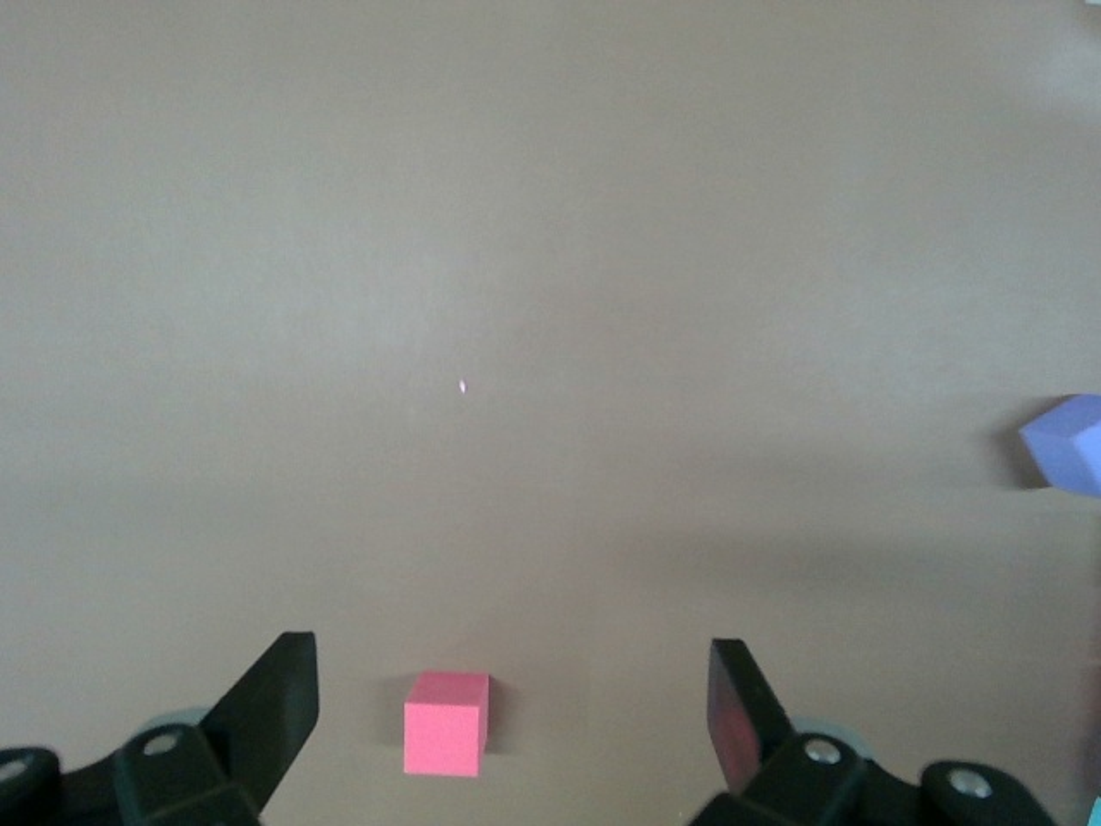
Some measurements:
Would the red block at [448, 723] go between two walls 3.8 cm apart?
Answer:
no
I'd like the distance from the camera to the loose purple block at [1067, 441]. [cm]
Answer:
50.9 cm
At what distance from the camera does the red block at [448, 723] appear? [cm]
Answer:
52.9 cm
